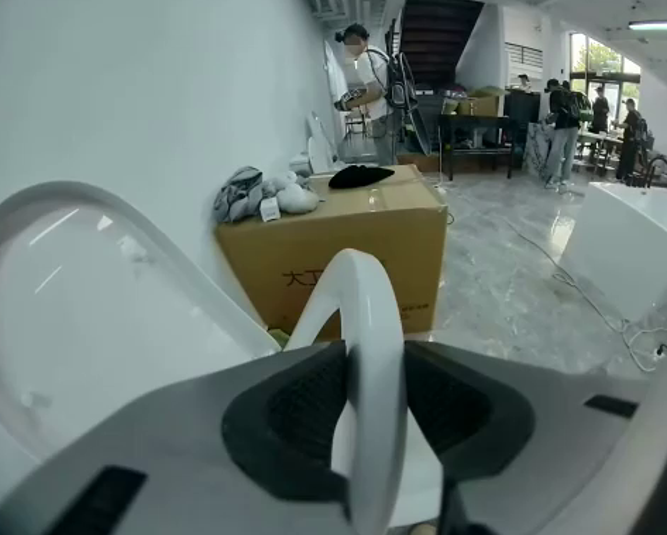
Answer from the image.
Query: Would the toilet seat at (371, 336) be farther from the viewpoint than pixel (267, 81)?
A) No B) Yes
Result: A) No
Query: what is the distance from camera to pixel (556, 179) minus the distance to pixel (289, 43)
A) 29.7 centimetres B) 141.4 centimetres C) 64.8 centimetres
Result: C) 64.8 centimetres
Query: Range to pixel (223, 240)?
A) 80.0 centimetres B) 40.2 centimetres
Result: A) 80.0 centimetres
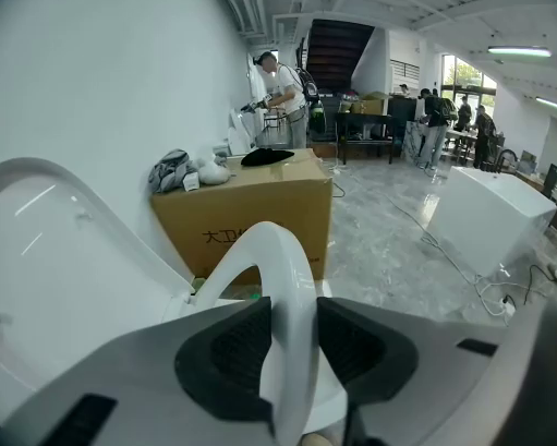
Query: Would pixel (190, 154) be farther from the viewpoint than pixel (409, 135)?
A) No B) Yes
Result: A) No
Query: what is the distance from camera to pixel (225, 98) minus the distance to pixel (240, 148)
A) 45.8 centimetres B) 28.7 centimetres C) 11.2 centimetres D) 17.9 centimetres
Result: B) 28.7 centimetres
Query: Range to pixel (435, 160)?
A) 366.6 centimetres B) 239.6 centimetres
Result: B) 239.6 centimetres
